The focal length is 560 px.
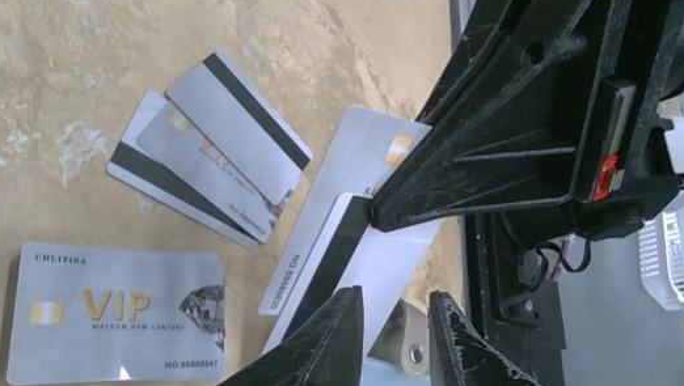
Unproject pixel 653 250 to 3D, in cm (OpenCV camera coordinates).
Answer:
(40.8, 7.5, 68.5)

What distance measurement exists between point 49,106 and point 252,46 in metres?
0.132

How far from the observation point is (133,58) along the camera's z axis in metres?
0.308

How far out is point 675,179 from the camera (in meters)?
0.374

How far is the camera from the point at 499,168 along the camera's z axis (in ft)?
0.692

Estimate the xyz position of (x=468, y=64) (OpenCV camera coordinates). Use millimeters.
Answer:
(46, -47, 201)

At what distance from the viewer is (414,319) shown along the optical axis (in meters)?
0.296

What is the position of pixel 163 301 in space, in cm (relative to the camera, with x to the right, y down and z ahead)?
(-7.8, 4.9, 26.2)

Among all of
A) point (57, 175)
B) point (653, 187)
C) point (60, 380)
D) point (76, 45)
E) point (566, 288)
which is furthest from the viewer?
point (566, 288)

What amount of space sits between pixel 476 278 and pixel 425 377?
165 mm

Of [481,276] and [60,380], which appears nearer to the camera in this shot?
[60,380]

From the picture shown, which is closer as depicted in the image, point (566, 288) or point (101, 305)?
point (101, 305)

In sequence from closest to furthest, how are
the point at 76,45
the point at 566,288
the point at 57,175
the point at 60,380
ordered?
1. the point at 60,380
2. the point at 57,175
3. the point at 76,45
4. the point at 566,288

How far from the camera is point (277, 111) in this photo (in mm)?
363

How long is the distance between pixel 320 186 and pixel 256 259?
0.139 meters

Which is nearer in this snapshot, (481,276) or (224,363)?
(224,363)

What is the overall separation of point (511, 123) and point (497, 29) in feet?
0.112

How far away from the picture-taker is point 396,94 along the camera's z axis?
0.457 metres

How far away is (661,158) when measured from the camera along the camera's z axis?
0.386 metres

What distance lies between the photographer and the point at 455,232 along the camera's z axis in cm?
45.4

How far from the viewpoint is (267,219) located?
1.087 feet

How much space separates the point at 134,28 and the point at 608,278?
546 millimetres
